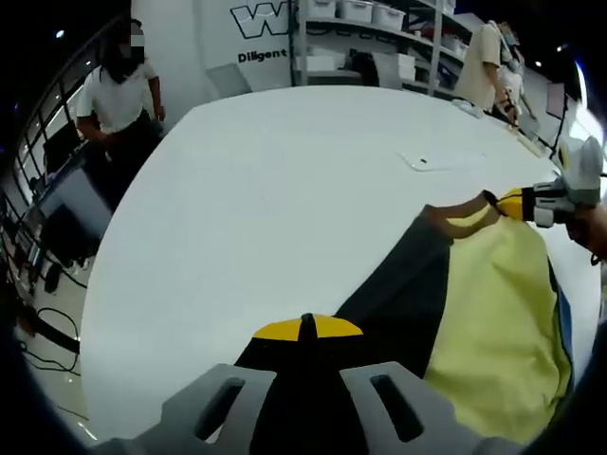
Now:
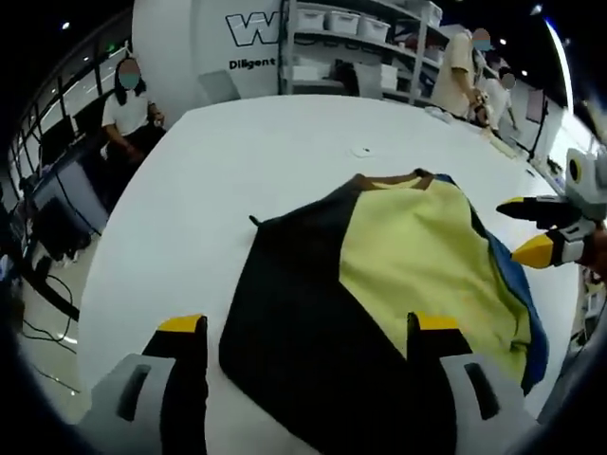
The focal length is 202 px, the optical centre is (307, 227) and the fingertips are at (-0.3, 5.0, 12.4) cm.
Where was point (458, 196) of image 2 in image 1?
[540, 241]
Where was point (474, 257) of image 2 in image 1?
[542, 313]
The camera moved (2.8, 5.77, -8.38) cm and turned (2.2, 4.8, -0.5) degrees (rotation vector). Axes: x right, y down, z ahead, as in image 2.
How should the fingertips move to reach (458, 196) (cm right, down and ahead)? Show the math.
Match in image 1: (540, 241)
Lens distortion: too large to triangulate
Depth by eye: about 21.4 cm
Right of the camera: about 20.3 cm
Down from the camera: about -4.2 cm
Offset = (right, down, depth) - fingertips = (20.3, -4.2, 21.4) - (-0.3, 5.0, 12.4) = (20.6, -9.2, 9.0) cm
Between the fingers? no
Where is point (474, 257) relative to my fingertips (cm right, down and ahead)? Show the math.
Match in image 1: (542, 313)
Lens distortion: too large to triangulate
Depth by eye: about 17.2 cm
Right of the camera: about 19.3 cm
Down from the camera: about 3.4 cm
Offset = (right, down, depth) - fingertips = (19.3, 3.4, 17.2) - (-0.3, 5.0, 12.4) = (19.6, -1.6, 4.8) cm
Between the fingers? no
